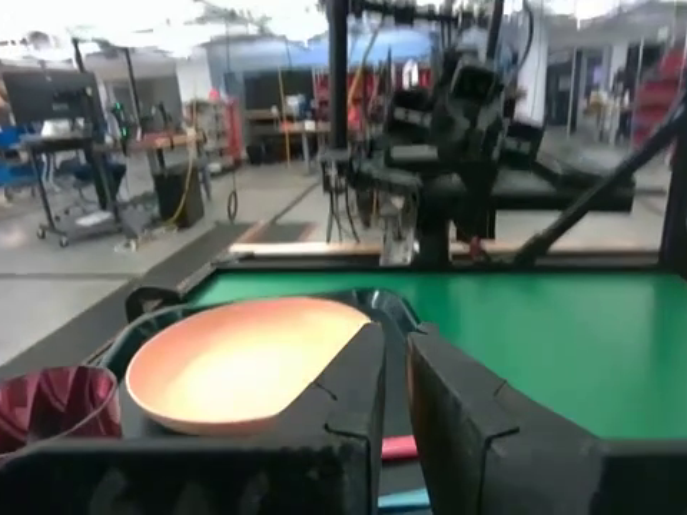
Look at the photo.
A string stretched from the fork at (394, 449) to the cup at (26, 408) would measure 10 in.
A string stretched from point (547, 165) to point (656, 253) would measure 14 in.
A string stretched from point (69, 153) to point (633, 163) would measure 154 in.
A string stretched from point (272, 112) to point (451, 296) would measure 172 in.
Point (633, 163) lies at roughly 28 in from the camera.
